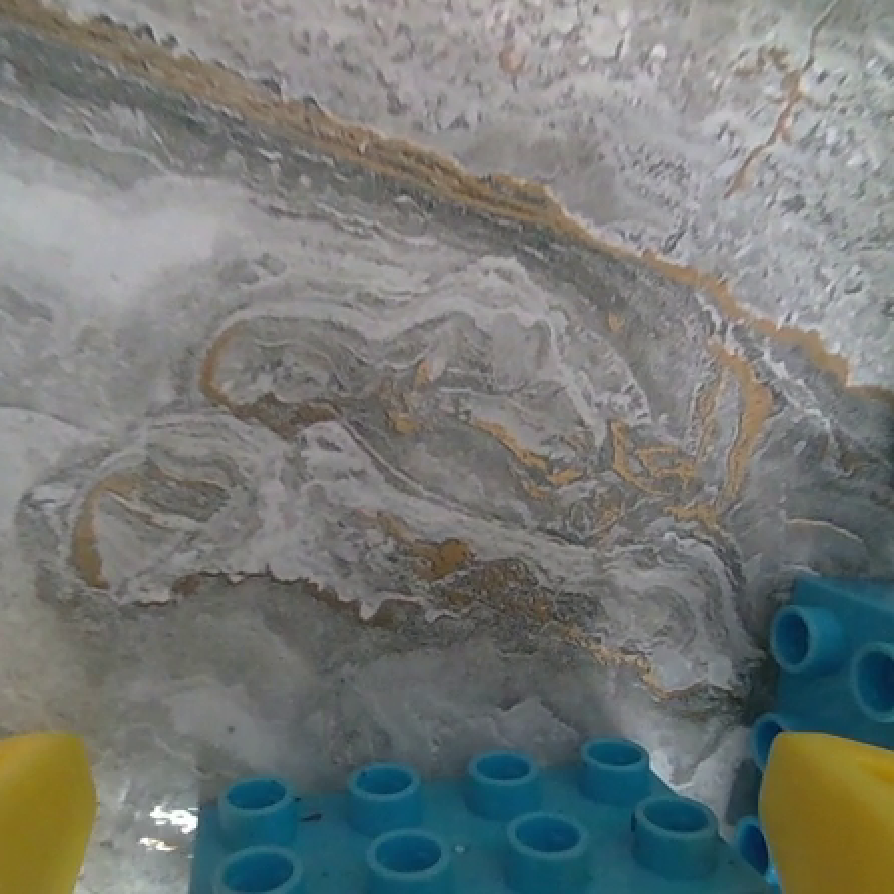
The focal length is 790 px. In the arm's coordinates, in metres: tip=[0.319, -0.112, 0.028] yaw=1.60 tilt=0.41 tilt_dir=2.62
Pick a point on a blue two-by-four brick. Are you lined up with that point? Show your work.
Blue two-by-four brick: at (466, 872)
Going straight down, the gripper lands at: (412, 751)
Error right in the image ≈ 0.004 m
Error up in the image ≈ -0.008 m
Image right, in the arm's axes = (cos(yaw), sin(yaw)) = (cos(1.60), sin(1.60)) = (-0.029, 1.000)
Image up, in the arm's axes = (-sin(yaw), cos(yaw)) = (-1.000, -0.029)
Move = error right × image right + error up × image up = 0.004 × (-0.029, 1.000) + (-0.008) × (-1.000, -0.029) = (0.008, 0.004) m
Goal = tip + move = (0.319, -0.112) + (0.008, 0.004) = (0.327, -0.108) m
Length of the move = √(0.008² + 0.004²) = 0.009 m
Lined up (within 0.02 m)? 0.009 < 0.02, so yes
